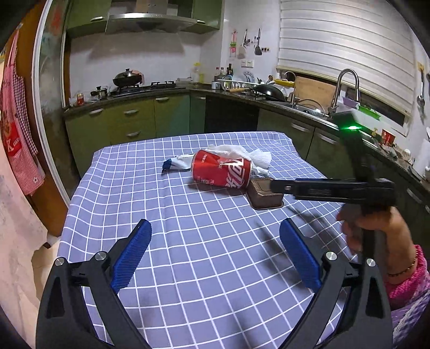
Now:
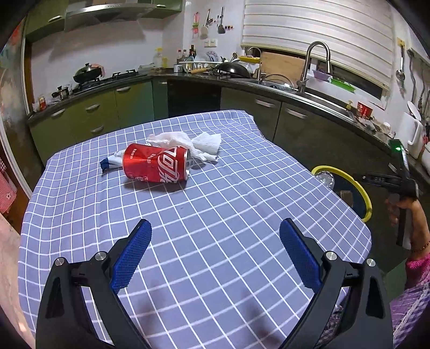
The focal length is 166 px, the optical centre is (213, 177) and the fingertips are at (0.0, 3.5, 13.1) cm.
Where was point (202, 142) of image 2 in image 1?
[256, 157]
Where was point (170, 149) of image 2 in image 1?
[238, 159]
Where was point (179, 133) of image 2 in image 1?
[238, 147]
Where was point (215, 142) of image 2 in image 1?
[267, 159]
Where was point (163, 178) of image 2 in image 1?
[229, 183]
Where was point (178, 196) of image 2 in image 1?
[239, 200]
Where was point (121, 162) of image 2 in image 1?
[184, 164]
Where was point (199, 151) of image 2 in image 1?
[253, 164]
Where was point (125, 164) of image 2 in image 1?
[195, 167]
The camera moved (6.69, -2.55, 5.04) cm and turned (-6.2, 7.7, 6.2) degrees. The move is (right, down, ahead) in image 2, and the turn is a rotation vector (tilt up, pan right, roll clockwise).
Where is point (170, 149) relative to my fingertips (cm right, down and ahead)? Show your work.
Match in image 1: (238, 159)
Lens distortion: small
Corrected for the turn = (238, 159) rotated by (6.2, -7.7, -6.2) degrees = (213, 139)
Shift in x = 213 − 170 = 43 px
Pixels from centre = 213 − 213 = 0 px
Depth = (focal length × move right − pixels from centre × move ahead) / shift = (166 × 6.69 − 0 × 5.04) / 43 = (1110.54 − 0) / 43 = 1110.54 / 43 = 25.8 cm
Right of the camera ≈ -6.9 cm
Down from the camera ≈ -4.5 cm
From the fingertips = (right, down, depth) − fingertips = (-6.9, -4.5, 25.8) − (0.0, 3.5, 13.1) = (-6.9, -8.0, 12.7) cm
If I closed now, would that point be between the fingertips? no
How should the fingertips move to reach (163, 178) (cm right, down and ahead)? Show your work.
Match in image 1: (229, 183)
Lens distortion: small
Corrected for the turn = (229, 183) rotated by (6.2, -7.7, -6.2) degrees = (206, 164)
Shift in x = 206 − 163 = 43 px
Pixels from centre = 206 − 213 = -7 px
Depth = (focal length × move right − pixels from centre × move ahead) / shift = (166 × 6.69 − (-7) × 5.04) / 43 = (1110.54 − (-35.28)) / 43 = 1145.82 / 43 = 26.6 cm
Right of the camera ≈ -8.3 cm
Down from the camera ≈ 0.2 cm
From the fingertips = (right, down, depth) − fingertips = (-8.3, 0.2, 26.6) − (0.0, 3.5, 13.1) = (-8.3, -3.3, 13.5) cm
If I closed now, would that point be between the fingertips? no
